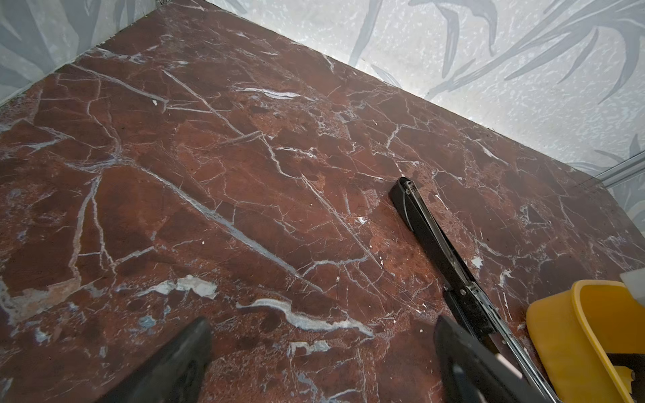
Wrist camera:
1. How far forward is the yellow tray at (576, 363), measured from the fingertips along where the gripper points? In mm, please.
73 millimeters
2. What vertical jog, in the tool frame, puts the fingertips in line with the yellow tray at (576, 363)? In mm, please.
156 millimeters down
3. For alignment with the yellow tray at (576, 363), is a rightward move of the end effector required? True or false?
True
